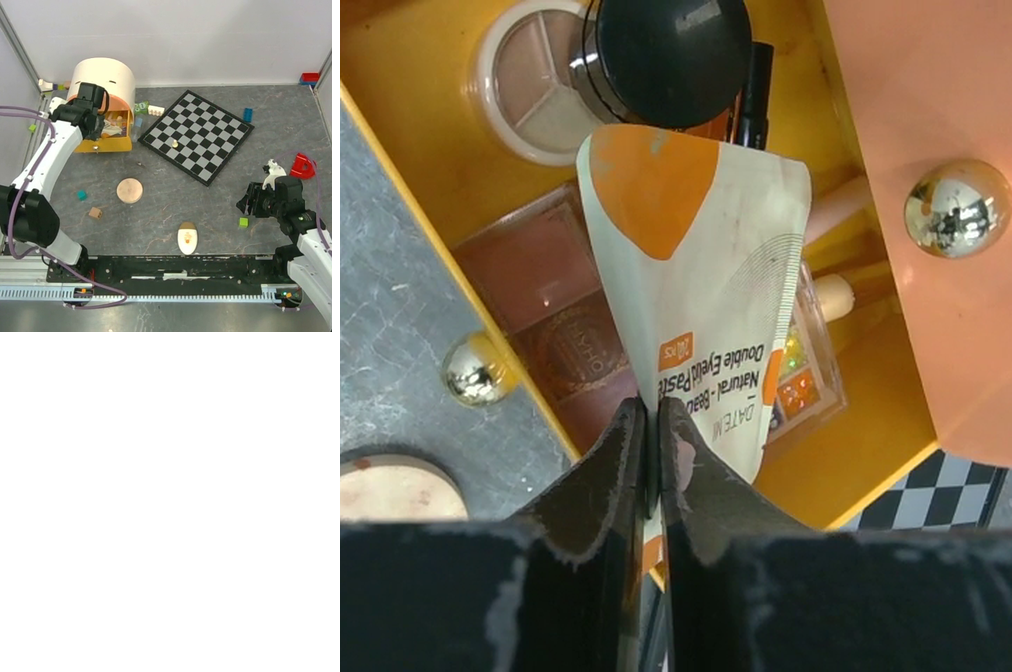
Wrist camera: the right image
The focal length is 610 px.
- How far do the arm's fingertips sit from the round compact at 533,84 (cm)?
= 10.9
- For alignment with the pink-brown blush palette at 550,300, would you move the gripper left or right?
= left
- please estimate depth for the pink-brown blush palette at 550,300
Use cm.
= 20.5
